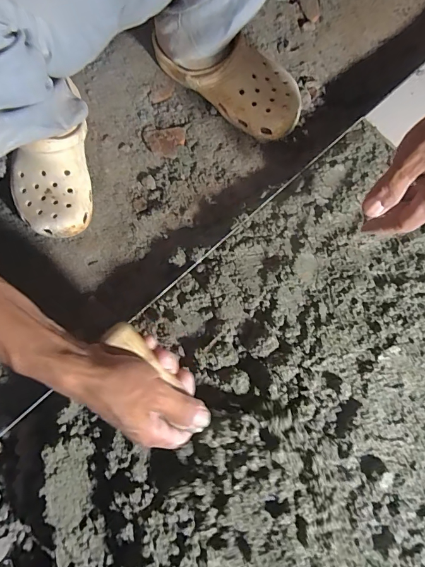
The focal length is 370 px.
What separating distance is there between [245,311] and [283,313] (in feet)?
0.15

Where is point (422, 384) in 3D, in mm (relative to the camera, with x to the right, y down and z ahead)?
(252, 121, 452)

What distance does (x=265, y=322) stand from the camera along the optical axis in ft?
1.53

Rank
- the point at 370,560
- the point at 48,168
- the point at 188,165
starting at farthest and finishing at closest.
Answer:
the point at 188,165 → the point at 48,168 → the point at 370,560

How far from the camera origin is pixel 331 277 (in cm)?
47.3

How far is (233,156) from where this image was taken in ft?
1.79

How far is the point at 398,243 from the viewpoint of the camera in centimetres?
48.0

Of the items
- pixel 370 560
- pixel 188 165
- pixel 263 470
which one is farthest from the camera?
pixel 188 165

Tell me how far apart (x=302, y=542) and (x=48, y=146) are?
538mm

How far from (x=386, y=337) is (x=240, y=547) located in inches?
11.18

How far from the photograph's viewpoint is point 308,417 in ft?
1.39

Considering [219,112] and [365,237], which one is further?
[219,112]

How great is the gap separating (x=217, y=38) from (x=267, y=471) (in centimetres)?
50.0

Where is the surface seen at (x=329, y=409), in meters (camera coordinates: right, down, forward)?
(0.142, 0.152, 0.455)

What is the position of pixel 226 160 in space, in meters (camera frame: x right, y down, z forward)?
(0.021, -0.186, 0.543)

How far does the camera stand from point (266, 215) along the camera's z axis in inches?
19.25

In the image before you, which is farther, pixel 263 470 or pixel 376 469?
pixel 376 469

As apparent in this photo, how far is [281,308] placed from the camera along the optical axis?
46.3cm

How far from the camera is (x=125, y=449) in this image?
0.42 metres

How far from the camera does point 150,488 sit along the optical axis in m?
0.42

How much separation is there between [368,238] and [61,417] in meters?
0.44

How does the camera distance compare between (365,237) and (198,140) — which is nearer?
(365,237)

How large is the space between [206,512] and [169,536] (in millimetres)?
55
